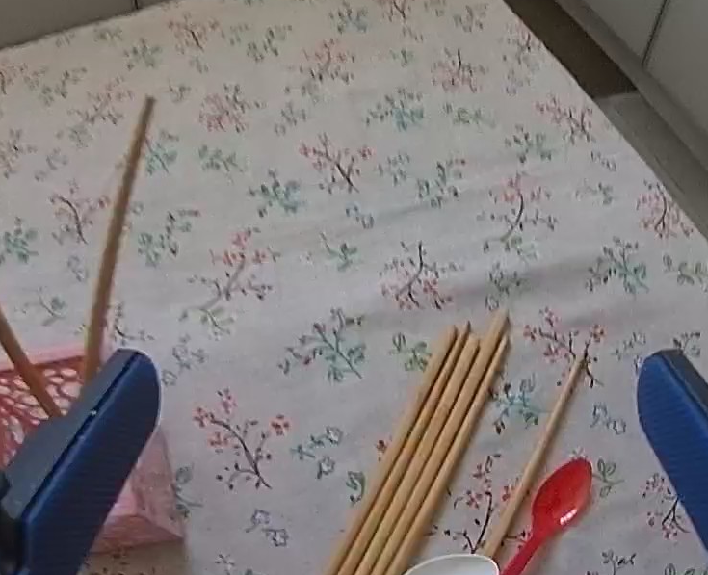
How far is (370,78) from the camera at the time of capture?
0.47 metres

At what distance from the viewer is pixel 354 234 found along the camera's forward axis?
386mm

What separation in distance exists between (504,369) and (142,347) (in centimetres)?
21.0

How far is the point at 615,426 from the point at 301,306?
0.20m

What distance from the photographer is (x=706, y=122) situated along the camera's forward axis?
0.74 meters

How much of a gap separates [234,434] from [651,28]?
33.73 inches

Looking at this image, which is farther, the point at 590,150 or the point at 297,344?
the point at 590,150

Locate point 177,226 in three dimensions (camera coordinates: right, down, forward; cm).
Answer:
(-11.9, -3.8, 38.6)

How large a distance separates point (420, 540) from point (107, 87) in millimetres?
422

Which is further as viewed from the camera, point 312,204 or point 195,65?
point 195,65

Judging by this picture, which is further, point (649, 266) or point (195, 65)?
point (195, 65)

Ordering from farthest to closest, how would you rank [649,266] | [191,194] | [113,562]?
1. [191,194]
2. [649,266]
3. [113,562]

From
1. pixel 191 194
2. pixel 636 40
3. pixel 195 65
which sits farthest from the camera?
pixel 636 40

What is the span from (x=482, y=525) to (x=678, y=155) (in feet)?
2.61

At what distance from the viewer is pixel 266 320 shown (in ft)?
1.14

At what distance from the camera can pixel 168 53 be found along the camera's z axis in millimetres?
479

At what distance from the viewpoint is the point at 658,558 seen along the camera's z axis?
269 mm

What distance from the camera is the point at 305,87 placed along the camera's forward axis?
458 mm

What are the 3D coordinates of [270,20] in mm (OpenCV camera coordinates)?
(-79, -239, 496)

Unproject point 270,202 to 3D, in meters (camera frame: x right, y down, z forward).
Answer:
(-0.057, -0.057, 0.399)

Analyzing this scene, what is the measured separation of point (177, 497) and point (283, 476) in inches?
2.27

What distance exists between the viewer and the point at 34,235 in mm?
377

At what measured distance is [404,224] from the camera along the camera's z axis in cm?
38.9
